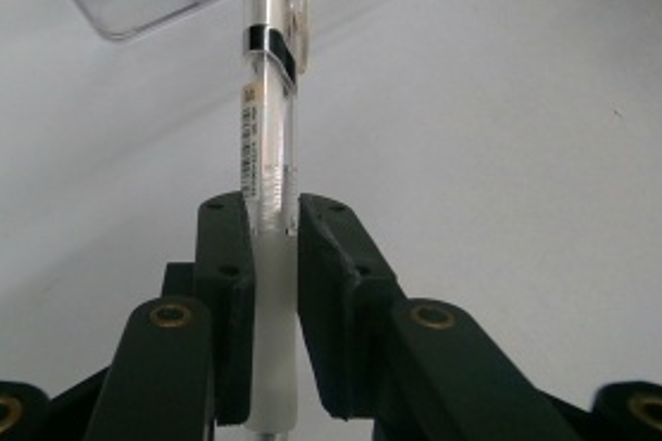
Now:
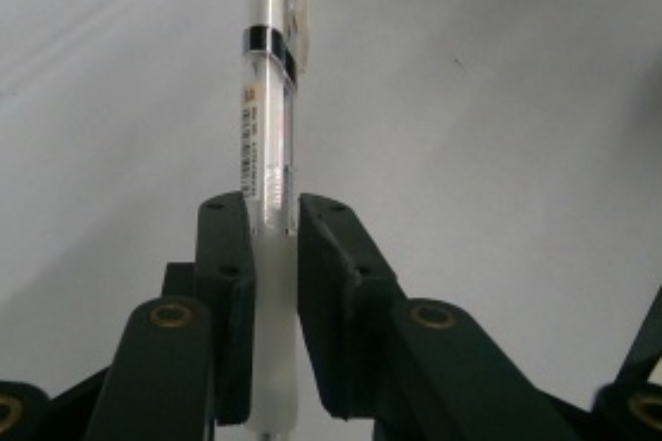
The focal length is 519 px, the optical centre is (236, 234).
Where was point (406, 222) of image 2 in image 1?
[563, 239]
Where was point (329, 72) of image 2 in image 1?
[506, 107]
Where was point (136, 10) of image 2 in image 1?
[357, 35]
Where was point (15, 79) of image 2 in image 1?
hidden
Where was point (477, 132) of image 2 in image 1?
[630, 176]
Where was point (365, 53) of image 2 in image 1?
[536, 96]
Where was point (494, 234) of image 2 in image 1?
[641, 264]
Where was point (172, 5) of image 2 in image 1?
[384, 36]
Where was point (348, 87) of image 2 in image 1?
[521, 121]
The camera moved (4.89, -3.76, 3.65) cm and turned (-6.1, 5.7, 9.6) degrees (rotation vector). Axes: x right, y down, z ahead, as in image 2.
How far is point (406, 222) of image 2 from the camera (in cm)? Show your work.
Match in image 1: (563, 239)
Lens distortion: small
With the camera's turn undone = (563, 239) rotated by (6.1, -5.7, -9.6) degrees = (490, 137)
Disparity in y = 137 - 222 = -85 px
Pixels from centre = 137 - 234 = -97 px
Depth = (focal length × move down - pixels from centre × move ahead) / disparity = (519 × (-3.76) - (-97) × 3.65) / (-85) = (-1951.44 - (-354.05)) / (-85) = -1597.39 / (-85) = 18.8 cm
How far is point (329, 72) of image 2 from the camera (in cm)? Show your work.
Match in image 1: (506, 107)
Lens distortion: small
With the camera's turn undone = (506, 107) rotated by (6.1, -5.7, -9.6) degrees = (423, 15)
Disparity in x = 423 - 329 = 94 px
Pixels from centre = 423 - 236 = 187 px
Depth = (focal length × move right - pixels from centre × move ahead) / disparity = (519 × 4.89 - 187 × 3.65) / 94 = (2537.91 - 682.55) / 94 = 1855.36 / 94 = 19.7 cm
